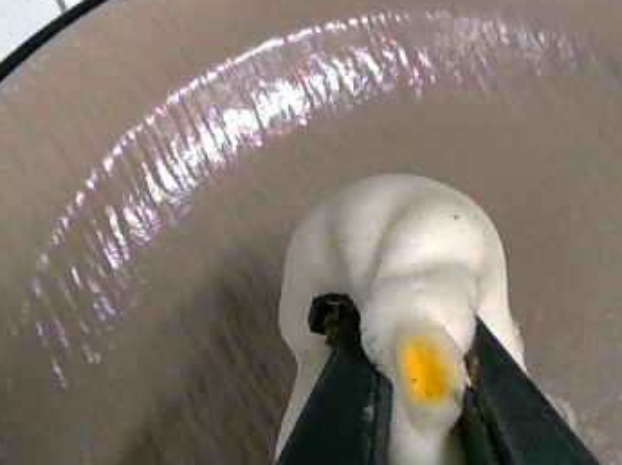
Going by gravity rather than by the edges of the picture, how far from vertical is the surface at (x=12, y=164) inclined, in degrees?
60 deg
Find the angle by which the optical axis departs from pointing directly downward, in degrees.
31 deg
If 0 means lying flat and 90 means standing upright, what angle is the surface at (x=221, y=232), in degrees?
11 deg
